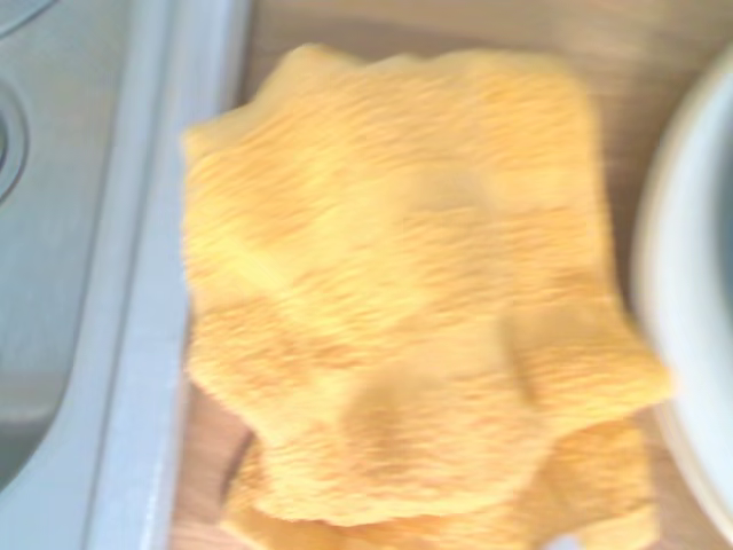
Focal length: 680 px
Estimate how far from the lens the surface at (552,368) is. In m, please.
Somewhere near 0.217 m.
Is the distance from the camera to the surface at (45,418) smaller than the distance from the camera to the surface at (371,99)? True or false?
false
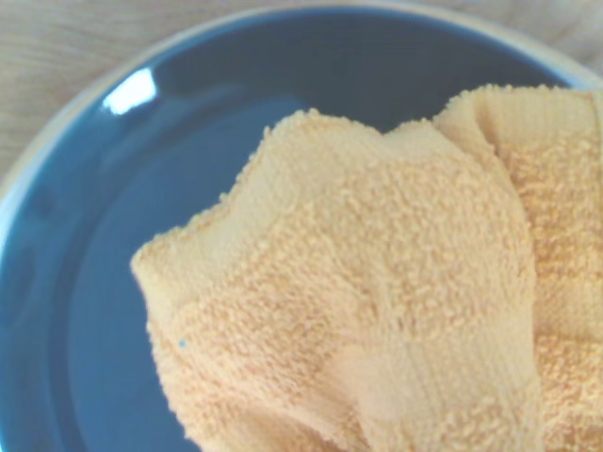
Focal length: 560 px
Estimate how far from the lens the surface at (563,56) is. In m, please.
Somewhere near 0.175 m.
